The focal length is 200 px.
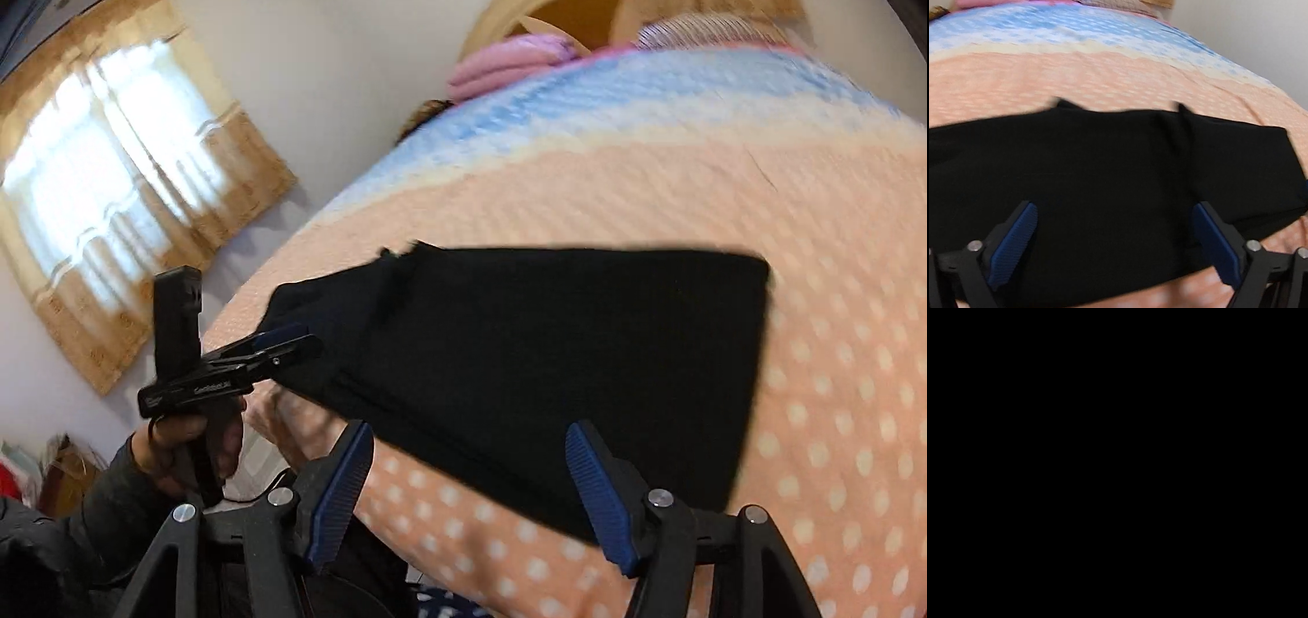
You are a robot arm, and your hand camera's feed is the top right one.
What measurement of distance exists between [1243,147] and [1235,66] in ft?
2.179

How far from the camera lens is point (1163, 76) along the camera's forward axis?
37.2cm

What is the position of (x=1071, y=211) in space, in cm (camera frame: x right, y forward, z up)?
(-3.3, 13.8, -4.1)

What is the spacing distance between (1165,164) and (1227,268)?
121 millimetres

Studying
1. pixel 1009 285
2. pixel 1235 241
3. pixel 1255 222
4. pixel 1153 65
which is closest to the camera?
pixel 1235 241

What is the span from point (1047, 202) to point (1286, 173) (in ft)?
0.999

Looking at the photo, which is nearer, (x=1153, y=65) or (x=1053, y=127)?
(x=1053, y=127)

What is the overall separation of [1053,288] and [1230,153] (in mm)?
214

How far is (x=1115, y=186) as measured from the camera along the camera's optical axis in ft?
0.522

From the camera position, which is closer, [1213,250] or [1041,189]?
[1213,250]

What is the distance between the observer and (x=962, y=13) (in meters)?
0.727

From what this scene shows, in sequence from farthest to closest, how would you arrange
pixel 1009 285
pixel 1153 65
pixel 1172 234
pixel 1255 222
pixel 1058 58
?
pixel 1153 65
pixel 1058 58
pixel 1255 222
pixel 1172 234
pixel 1009 285

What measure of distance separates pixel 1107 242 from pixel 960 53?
480mm

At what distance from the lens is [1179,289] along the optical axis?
12.2 centimetres

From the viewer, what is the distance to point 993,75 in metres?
0.271

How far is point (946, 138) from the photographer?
0.499ft

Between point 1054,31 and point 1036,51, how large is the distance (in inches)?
7.52

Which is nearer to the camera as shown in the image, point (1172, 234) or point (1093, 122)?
point (1172, 234)

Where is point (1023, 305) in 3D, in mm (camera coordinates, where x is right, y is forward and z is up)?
(-57, 90, -95)

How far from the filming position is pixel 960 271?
0.047m

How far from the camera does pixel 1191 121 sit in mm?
206

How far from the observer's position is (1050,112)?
19.2cm

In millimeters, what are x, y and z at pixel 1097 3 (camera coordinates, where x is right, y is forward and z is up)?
(-143, 1213, 1116)
